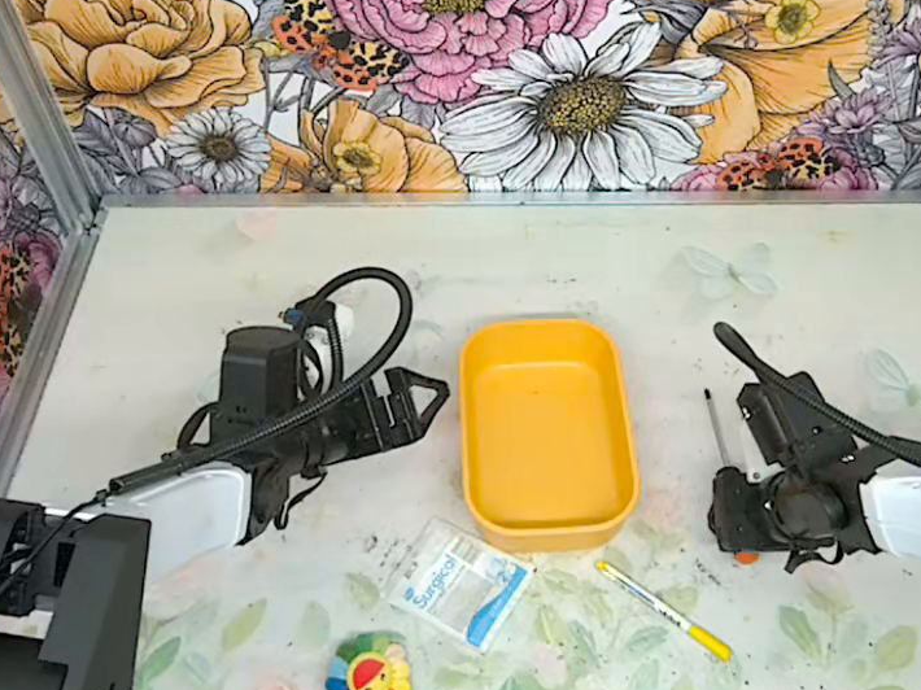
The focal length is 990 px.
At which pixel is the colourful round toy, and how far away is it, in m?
(370, 676), 0.849 m
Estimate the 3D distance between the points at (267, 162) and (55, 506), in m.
0.771
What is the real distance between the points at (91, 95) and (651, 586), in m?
0.840
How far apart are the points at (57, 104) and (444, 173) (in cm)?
46.5
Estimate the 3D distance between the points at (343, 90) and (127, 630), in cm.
77.1
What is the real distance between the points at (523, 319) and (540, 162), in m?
0.230
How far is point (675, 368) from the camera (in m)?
1.088
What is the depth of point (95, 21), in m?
1.081
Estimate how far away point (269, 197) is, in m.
1.283
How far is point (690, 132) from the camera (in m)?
1.205
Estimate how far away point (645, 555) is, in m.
0.940
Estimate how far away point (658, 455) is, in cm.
101.0
